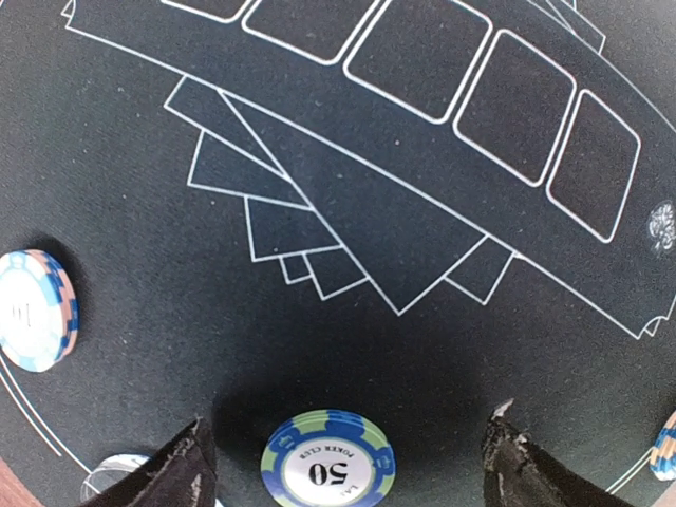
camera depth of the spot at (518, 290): 9.8 centimetres.
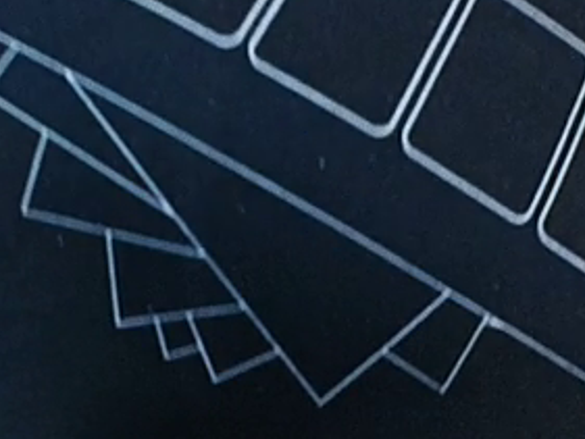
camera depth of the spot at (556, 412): 14.3 centimetres.
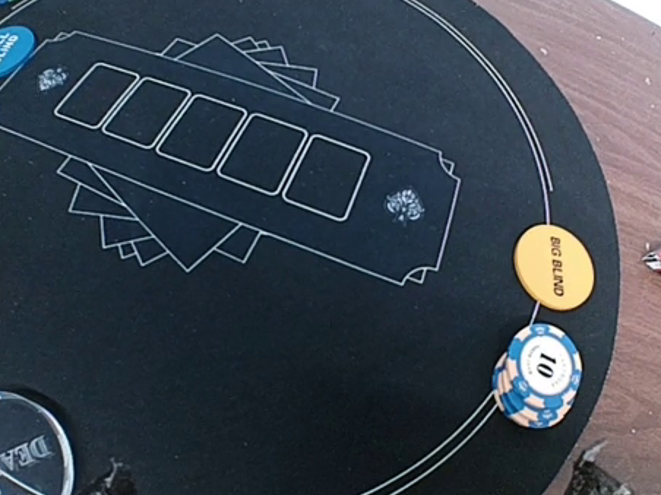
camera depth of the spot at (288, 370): 20.2 centimetres.
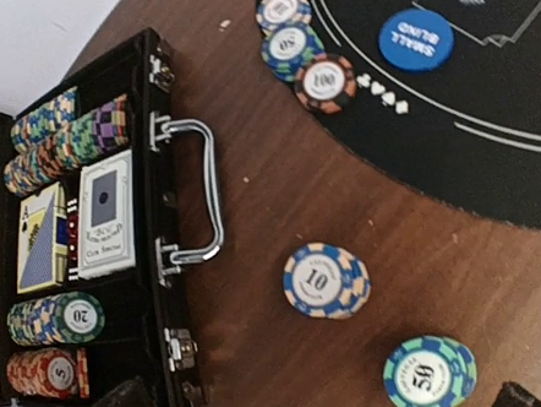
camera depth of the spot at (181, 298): 27.1 centimetres.
